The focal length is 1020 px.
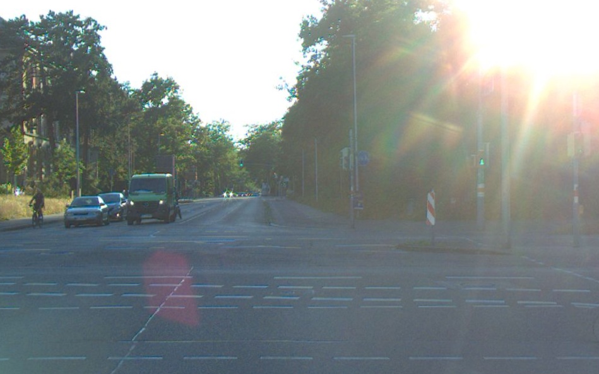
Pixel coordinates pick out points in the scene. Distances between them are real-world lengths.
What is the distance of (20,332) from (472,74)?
1406 inches

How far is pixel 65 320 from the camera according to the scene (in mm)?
12083

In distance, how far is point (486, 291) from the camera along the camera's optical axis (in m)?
15.1

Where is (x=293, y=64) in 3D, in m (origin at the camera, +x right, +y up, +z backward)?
(-0.35, 6.68, -57.91)

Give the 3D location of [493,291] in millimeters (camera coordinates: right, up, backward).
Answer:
(2861, -1476, -15019)

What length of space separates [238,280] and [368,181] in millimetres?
32830

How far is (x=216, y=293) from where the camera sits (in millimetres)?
15114

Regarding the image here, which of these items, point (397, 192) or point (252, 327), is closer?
point (252, 327)

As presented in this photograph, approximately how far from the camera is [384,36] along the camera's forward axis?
51480 mm

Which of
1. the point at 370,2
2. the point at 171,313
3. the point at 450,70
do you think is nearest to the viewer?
the point at 171,313

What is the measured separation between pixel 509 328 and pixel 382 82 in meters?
42.5

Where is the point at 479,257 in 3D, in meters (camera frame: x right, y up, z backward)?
(4.04, -1.49, -22.88)

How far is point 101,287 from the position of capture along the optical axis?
53.0 feet

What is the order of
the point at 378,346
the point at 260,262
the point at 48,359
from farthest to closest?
the point at 260,262, the point at 378,346, the point at 48,359

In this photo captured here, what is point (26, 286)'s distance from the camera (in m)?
16.4

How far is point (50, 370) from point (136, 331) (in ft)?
7.72

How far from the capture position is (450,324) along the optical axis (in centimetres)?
1176

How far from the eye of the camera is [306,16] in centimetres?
5379

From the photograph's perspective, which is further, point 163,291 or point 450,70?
point 450,70

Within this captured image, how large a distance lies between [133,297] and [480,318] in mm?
5152

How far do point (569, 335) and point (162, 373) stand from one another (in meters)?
4.58

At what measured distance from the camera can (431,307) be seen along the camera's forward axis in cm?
1337

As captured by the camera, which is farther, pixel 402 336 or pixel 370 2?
pixel 370 2
